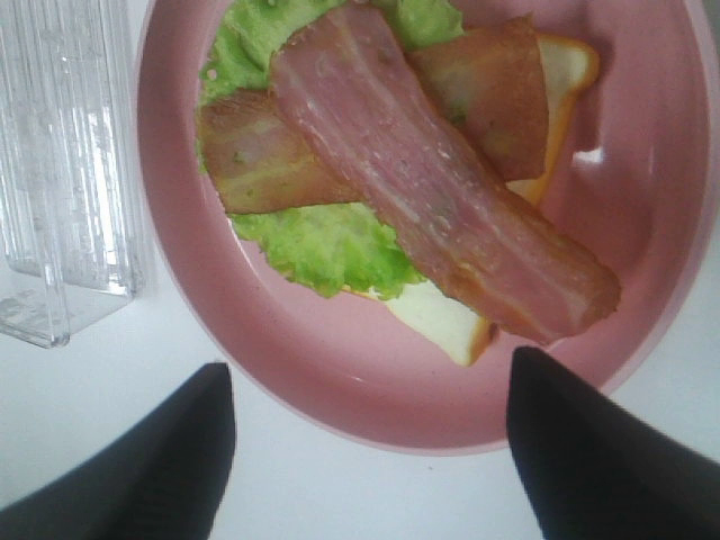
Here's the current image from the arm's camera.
deeper of pixel (654,113) and pixel (116,479) = Pixel (654,113).
pixel (291,475) depth value = 28.3 centimetres.
distance from pixel (694,97) to pixel (654,113) = 1.7 centimetres.
